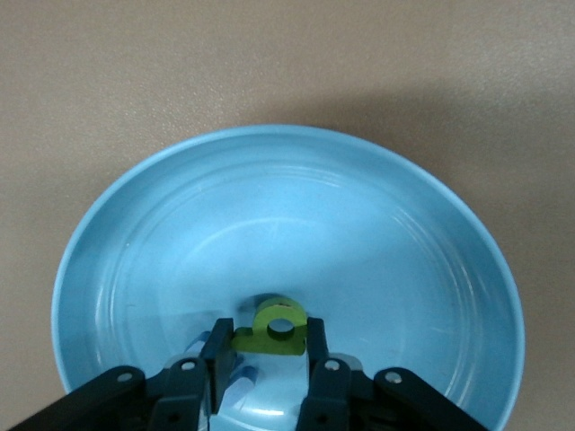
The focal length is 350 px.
lens-to-green letter seen at x=274, y=328 distance:
15.5 cm
est. distance the green letter seen at x=274, y=328 to the blue plate seen at x=136, y=233:
7.5 cm
pixel x=236, y=78 / pixel x=481, y=306 distance:
14.0 cm
depth of the blue plate seen at x=136, y=233:
15.7 cm
